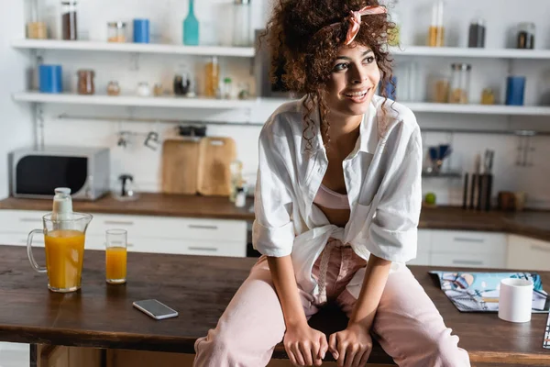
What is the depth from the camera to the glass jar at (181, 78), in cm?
391.2
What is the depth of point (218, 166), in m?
4.08
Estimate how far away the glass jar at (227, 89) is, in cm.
397.9
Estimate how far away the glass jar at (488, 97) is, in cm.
390.5
